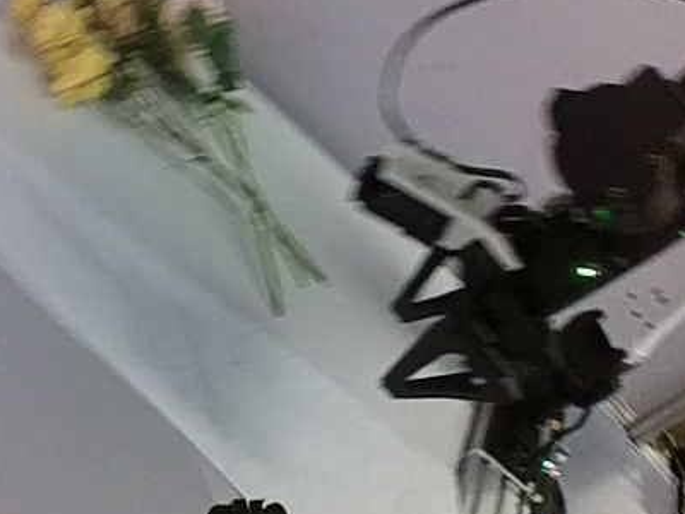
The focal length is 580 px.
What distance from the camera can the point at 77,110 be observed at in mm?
507

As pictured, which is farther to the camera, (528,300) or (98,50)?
(98,50)

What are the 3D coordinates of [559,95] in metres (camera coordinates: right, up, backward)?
(0.101, 0.072, -0.249)

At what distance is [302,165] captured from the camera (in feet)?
2.301

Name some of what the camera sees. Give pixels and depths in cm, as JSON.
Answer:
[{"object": "sheet", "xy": [233, 343], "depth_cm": 45.8}]

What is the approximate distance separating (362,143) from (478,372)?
51.3 cm

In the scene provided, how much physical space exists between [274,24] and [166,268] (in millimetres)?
426

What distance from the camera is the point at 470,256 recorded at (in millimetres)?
329

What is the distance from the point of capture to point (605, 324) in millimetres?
541

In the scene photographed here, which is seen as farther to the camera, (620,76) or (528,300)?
(620,76)

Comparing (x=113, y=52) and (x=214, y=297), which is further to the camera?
(x=113, y=52)

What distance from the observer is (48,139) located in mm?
459

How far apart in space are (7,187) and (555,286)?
39.6 cm

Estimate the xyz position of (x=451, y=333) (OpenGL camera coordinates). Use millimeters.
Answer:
(57, -40, -301)

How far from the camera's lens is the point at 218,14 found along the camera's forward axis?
630mm

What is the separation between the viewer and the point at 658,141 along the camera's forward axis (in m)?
0.217

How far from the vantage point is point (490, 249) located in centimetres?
32.6

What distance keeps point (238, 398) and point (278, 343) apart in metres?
0.074
